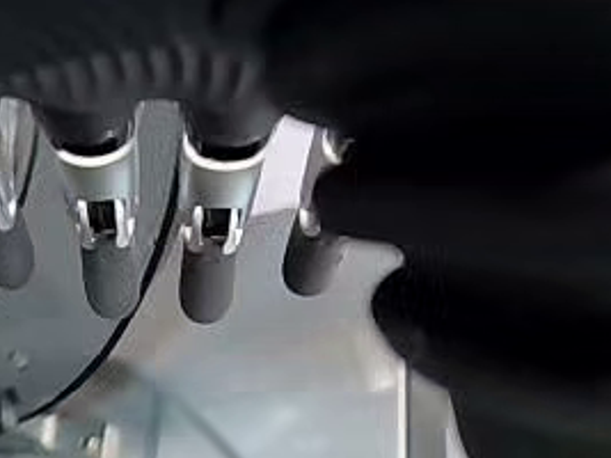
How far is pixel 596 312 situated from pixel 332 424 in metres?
0.241

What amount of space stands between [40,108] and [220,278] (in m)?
0.068

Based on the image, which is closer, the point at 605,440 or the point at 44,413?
the point at 605,440

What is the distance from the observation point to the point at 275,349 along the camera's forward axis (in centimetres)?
31.6

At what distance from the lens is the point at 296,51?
6.7 centimetres

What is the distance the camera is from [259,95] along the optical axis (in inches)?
3.09

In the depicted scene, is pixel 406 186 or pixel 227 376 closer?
pixel 406 186

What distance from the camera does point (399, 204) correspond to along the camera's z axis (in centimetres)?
6.7

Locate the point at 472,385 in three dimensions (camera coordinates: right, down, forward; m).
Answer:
(0.015, 0.014, 0.066)

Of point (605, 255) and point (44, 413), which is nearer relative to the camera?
point (605, 255)

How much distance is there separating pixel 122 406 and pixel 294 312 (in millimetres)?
94

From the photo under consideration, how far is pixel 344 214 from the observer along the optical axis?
2.87 inches

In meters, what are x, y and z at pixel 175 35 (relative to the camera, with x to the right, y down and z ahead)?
(-0.013, -0.018, 0.074)

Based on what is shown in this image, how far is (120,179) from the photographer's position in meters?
0.152

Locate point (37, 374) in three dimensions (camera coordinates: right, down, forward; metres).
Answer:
(-0.117, 0.062, 0.299)

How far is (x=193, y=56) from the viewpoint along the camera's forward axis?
77 millimetres

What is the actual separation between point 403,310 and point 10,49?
0.163 ft

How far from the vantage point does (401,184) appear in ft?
0.217

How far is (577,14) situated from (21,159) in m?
0.241

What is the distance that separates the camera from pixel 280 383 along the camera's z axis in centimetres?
30.7

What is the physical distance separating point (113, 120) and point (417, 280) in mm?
71
